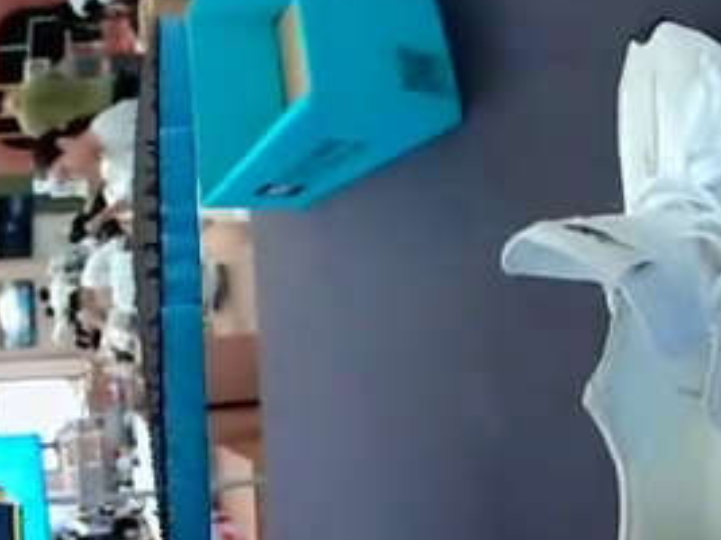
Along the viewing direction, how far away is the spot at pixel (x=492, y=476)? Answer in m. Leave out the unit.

0.438

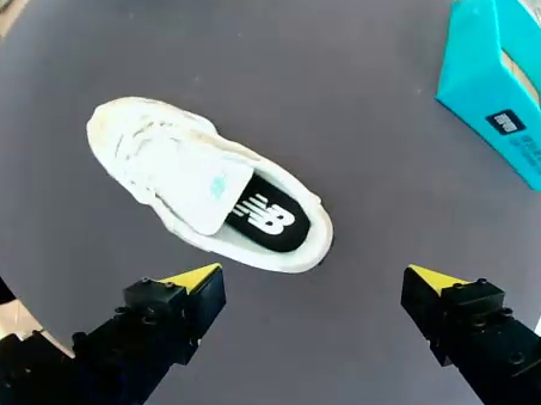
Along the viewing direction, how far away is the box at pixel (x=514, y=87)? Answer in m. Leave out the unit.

0.175

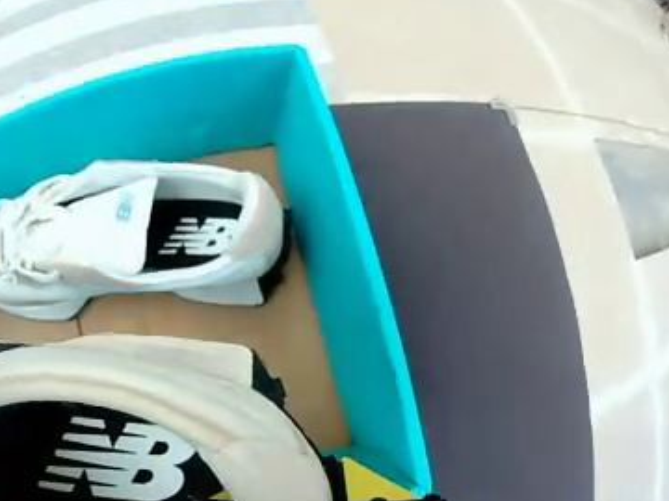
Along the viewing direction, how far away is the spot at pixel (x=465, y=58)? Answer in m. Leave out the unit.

1.471

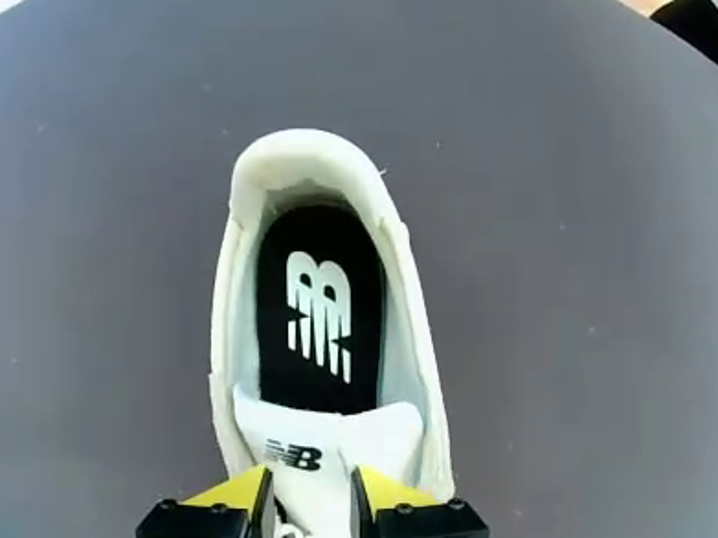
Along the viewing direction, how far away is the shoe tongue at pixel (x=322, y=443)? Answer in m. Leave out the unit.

0.107

